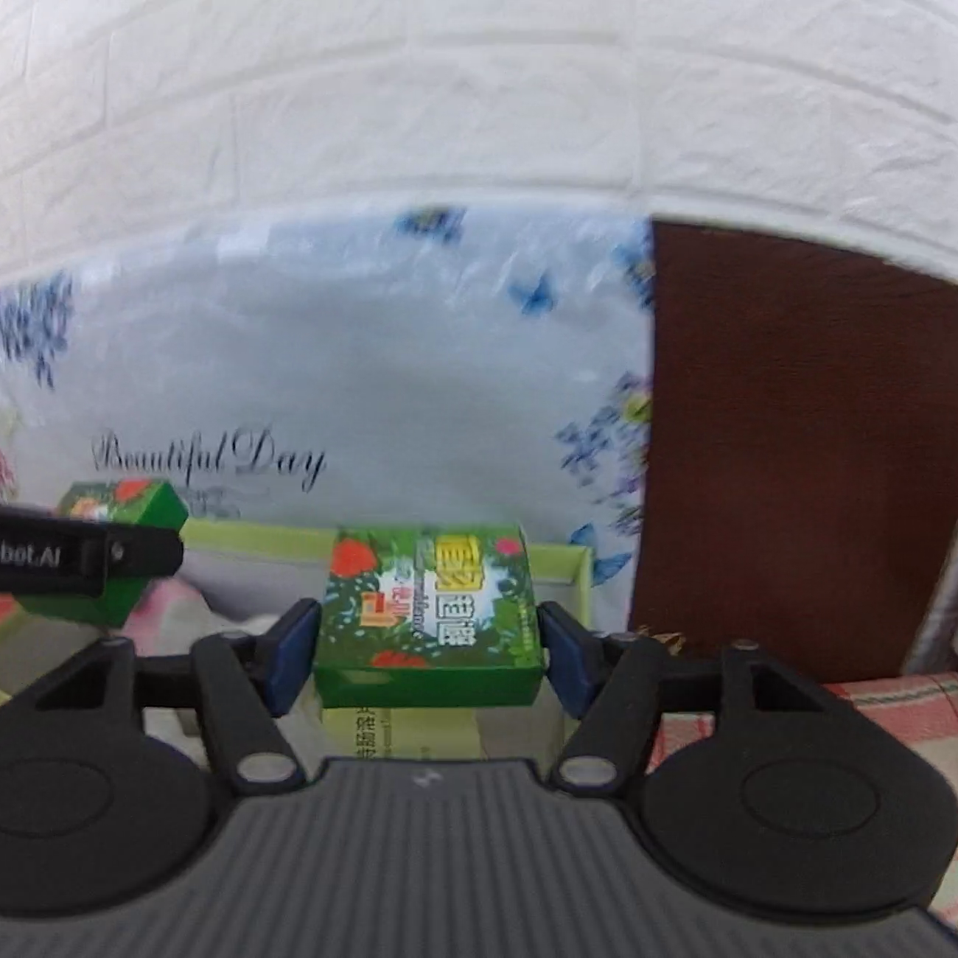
the green packet at <426, 610> measured width (cm): 5.1
the green packet at <426, 610> depth value (cm): 12.9
